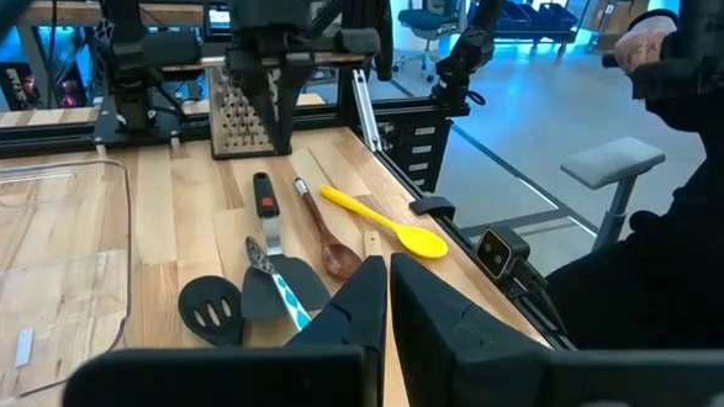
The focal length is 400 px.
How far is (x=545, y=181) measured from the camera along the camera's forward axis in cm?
239.2

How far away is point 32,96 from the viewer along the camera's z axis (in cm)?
201.7

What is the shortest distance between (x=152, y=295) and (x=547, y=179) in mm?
2423

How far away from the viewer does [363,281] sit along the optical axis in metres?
0.085

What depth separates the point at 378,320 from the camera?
6.8cm

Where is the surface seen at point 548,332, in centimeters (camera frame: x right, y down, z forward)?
(18.3, 12.7, 39.4)

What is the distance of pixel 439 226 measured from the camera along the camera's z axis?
52.7cm

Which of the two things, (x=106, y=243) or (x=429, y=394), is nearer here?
(x=429, y=394)

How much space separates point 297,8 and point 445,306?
258mm

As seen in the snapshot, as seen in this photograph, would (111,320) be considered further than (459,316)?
Yes

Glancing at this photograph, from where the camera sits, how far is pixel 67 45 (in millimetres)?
2271

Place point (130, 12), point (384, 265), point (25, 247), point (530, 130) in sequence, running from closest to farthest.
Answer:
point (384, 265)
point (25, 247)
point (130, 12)
point (530, 130)

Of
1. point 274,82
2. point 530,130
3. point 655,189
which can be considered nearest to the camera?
point 274,82

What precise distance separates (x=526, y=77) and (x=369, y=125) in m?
4.116

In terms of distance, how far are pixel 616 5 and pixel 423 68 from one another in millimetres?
2735

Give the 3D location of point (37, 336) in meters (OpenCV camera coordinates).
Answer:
(-0.282, 0.115, 0.337)

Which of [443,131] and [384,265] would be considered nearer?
[384,265]

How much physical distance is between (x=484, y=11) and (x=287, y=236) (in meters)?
0.576

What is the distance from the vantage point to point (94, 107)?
29.34 inches

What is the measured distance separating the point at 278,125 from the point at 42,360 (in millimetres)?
274

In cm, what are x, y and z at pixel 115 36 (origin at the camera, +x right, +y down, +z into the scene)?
(-33.4, -22.7, 52.9)

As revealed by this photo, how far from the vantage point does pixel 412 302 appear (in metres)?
0.079

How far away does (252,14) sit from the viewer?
26.8 centimetres
